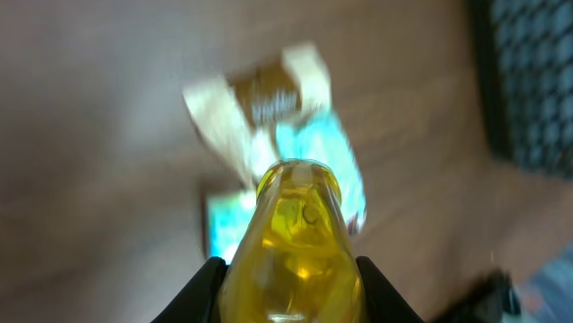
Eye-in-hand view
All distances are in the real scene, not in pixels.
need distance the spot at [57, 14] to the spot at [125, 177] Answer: Straight line: 143 millimeters.
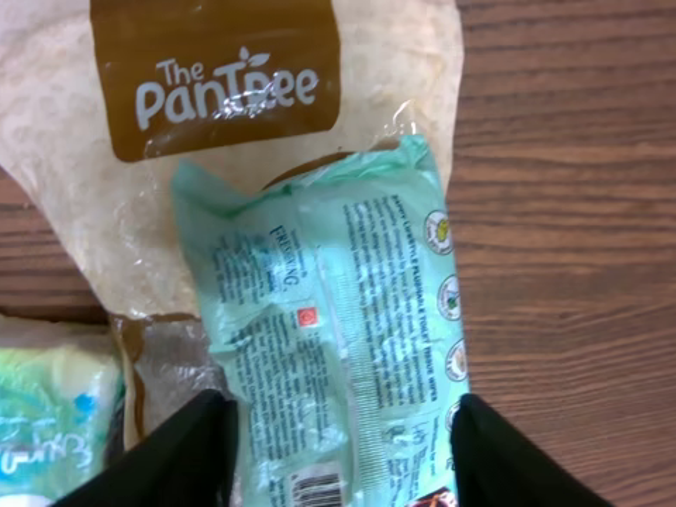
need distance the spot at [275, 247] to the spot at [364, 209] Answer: Straight line: 25 millimeters.
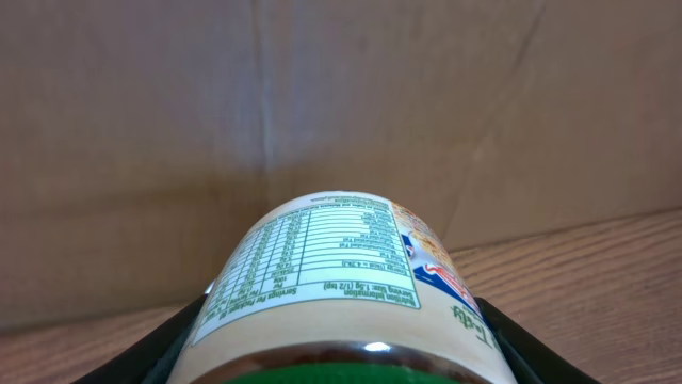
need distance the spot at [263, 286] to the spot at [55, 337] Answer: Straight line: 268 millimeters.
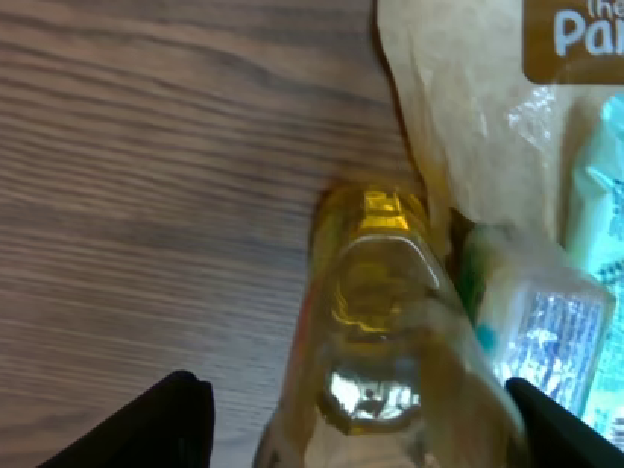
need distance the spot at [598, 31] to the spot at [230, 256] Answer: Straight line: 146 millimeters.
